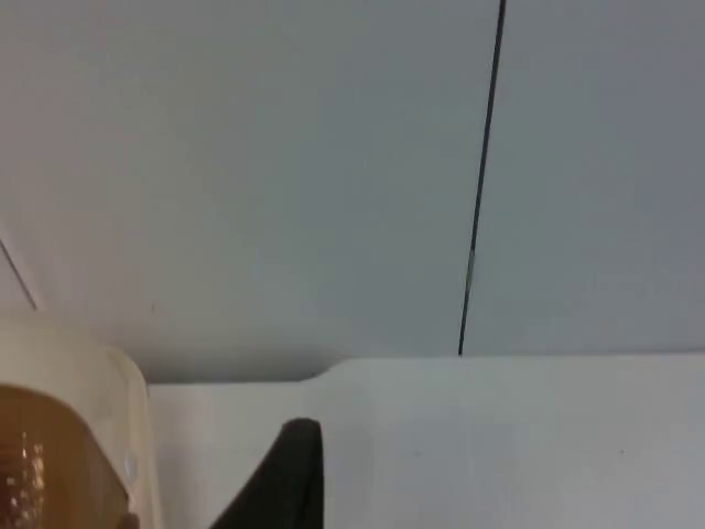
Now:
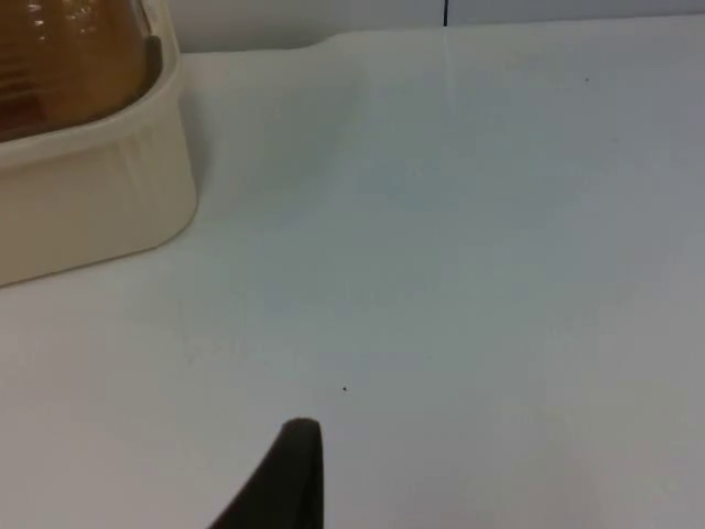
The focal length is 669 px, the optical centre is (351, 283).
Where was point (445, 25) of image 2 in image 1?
[460, 354]
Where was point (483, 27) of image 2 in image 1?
[501, 355]
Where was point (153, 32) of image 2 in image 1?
[131, 504]
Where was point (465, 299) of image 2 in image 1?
out of view
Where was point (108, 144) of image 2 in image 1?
out of view
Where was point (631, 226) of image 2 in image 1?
out of view
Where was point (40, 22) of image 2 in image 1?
out of view
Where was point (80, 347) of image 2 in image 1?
out of view
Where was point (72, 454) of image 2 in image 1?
out of view
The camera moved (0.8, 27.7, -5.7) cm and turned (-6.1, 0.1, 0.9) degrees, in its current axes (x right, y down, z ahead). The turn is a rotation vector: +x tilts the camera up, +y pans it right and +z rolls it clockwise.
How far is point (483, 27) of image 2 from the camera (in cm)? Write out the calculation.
Match in image 1: (501, 355)
Lens distortion: small
Corrected for the turn = (501, 355) rotated by (6.1, -0.1, -0.9) degrees = (499, 281)
Disparity in y = 281 - 27 = 254 px
Pixels from centre = 281 - 283 = -2 px
Depth = (focal length · move down - pixels from centre · move ahead) / disparity = (669 · 27.7 - (-2) · (-5.7)) / 254 = (18531.3 - 11.4) / 254 = 18519.9 / 254 = 72.9 cm
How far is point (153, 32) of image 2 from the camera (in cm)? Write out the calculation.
Match in image 1: (131, 504)
Lens distortion: small
Corrected for the turn = (131, 504) rotated by (6.1, -0.1, -0.9) degrees = (139, 431)
Disparity in y = 431 - 32 = 399 px
Pixels from centre = 431 - 283 = 148 px
Depth = (focal length · move down - pixels from centre · move ahead) / disparity = (669 · 27.7 - 148 · (-5.7)) / 399 = (18531.3 - (-843.6)) / 399 = 19374.9 / 399 = 48.6 cm
